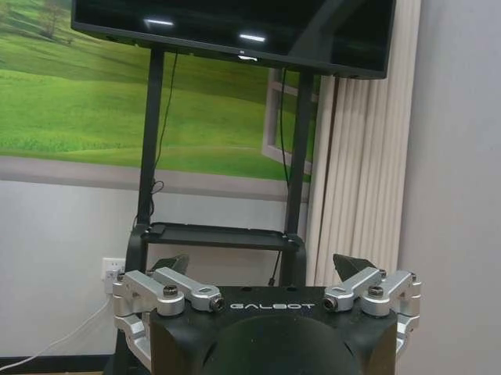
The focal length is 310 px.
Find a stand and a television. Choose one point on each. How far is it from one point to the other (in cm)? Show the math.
Stand: pixel (220, 235), depth ≈ 99.5 cm
Television: pixel (236, 32), depth ≈ 91.3 cm
Gap across the image ≈ 62.5 cm
Depth gap = 99.5 − 91.3 = 8.2 cm
Straight-line distance = √(gap across the image² + depth gap²) = √(62.5² + 8.2²) = 63.0 cm
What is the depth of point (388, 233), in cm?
117.2
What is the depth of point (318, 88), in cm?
119.7
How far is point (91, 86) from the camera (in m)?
1.07
